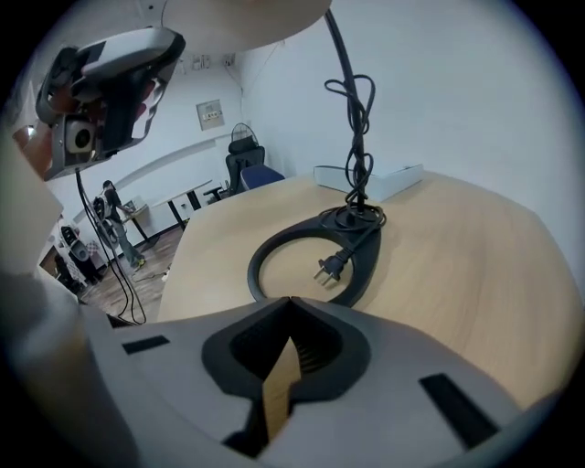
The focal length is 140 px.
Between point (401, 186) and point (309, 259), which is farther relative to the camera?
point (401, 186)

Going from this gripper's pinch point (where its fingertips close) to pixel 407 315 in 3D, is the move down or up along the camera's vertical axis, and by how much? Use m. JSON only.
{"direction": "down", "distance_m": 0.023}

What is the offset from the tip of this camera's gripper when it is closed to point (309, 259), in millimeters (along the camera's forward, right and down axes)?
(67, 28, -18)

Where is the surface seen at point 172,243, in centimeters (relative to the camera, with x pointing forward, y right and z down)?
(200.6, -216.7, 21.9)

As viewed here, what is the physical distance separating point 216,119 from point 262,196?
2895 mm

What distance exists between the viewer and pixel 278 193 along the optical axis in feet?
1.485

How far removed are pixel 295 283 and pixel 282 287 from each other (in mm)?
15

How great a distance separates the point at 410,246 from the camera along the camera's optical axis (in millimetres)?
156

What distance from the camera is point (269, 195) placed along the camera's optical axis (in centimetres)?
45.5

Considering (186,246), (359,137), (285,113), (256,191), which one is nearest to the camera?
(359,137)

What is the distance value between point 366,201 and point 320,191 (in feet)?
0.485

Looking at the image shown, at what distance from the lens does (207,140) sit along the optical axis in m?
2.099

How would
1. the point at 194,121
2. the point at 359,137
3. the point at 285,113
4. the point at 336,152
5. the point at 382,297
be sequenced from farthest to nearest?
1. the point at 194,121
2. the point at 285,113
3. the point at 336,152
4. the point at 359,137
5. the point at 382,297

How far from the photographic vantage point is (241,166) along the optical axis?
1281 millimetres

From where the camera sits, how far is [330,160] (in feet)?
3.518

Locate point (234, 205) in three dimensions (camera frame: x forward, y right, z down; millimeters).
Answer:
(438, -197, -88)

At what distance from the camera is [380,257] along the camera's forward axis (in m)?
0.155

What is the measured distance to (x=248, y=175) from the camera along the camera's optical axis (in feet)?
3.062

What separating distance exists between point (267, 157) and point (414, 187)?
230.2cm

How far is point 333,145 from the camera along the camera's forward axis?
97.1 cm

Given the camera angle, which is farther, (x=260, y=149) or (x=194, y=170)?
(x=194, y=170)

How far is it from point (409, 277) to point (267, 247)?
18.2 centimetres

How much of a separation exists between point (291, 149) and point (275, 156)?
0.504m

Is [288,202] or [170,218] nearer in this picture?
[288,202]

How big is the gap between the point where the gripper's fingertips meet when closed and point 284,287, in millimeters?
40

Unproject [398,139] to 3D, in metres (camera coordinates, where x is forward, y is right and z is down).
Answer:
(0.550, 0.560, -0.493)

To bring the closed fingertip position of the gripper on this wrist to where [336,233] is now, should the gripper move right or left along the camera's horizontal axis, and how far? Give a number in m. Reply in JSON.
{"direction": "right", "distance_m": 0.065}
